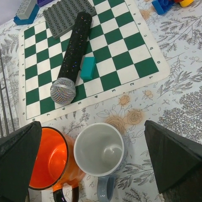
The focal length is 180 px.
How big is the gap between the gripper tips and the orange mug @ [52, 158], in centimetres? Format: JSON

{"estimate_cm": 22.2}

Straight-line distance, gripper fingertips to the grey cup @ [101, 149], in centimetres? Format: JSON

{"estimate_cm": 17.3}

